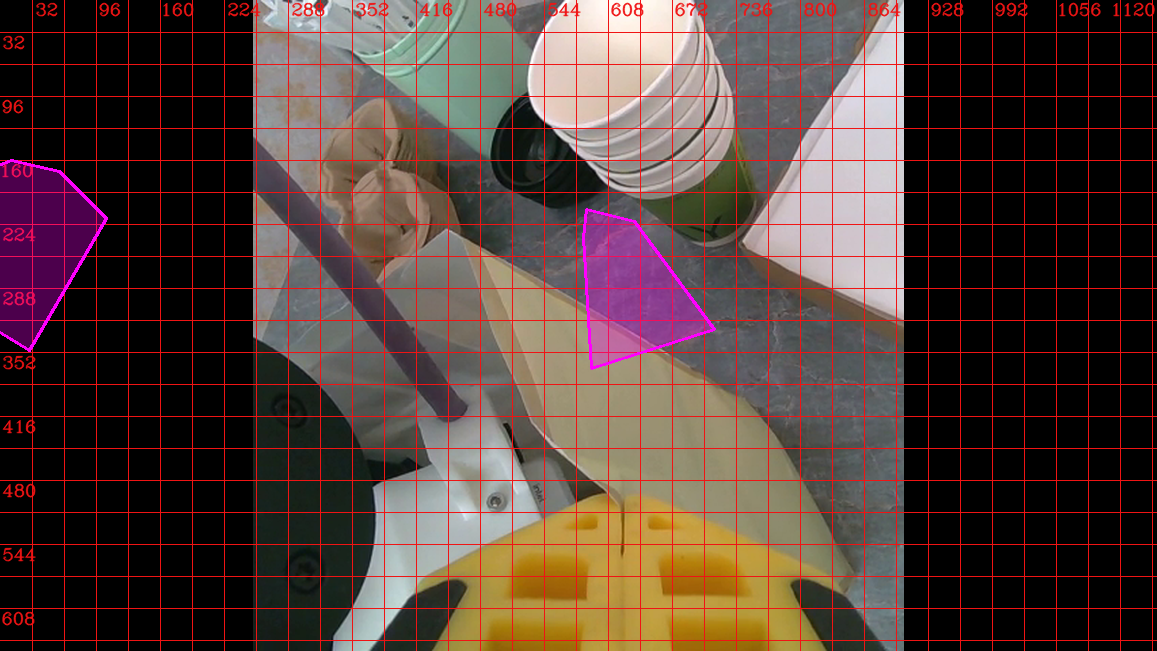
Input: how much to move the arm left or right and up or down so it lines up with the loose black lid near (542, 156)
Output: Left by 69 millimetres, up by 3 millimetres
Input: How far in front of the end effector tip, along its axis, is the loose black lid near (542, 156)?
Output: 384 millimetres
